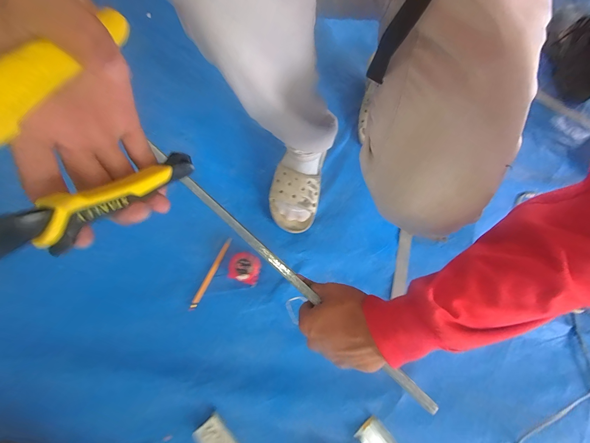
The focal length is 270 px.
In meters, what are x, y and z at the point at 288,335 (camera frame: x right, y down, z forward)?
(-0.013, 0.238, 0.559)

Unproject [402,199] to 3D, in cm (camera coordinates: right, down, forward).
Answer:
(10.6, -2.2, 26.5)

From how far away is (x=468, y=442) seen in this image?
494mm

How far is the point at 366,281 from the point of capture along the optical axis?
578 millimetres

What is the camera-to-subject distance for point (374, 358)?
26.1cm

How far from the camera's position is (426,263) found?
58.4cm

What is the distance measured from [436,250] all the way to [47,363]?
0.799 meters

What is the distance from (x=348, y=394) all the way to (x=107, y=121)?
56.6cm

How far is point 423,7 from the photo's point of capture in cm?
27.5

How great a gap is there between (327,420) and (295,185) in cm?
46.1

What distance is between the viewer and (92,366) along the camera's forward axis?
51.9cm

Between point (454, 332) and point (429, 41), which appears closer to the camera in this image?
point (454, 332)

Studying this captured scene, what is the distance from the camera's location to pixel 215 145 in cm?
66.1

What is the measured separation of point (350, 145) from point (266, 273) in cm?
37.5

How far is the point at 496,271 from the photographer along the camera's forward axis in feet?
0.731

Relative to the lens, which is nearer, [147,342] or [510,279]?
[510,279]

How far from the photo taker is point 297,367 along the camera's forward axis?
0.536 m

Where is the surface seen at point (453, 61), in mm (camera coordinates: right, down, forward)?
(161, -163, 273)

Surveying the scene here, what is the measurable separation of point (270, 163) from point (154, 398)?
56.1 centimetres

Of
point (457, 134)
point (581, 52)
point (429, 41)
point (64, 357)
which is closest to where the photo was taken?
point (457, 134)

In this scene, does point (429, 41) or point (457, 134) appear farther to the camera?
point (429, 41)

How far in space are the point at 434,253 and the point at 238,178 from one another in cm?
48.5

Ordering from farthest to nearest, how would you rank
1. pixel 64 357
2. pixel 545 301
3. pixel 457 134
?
pixel 64 357 → pixel 457 134 → pixel 545 301
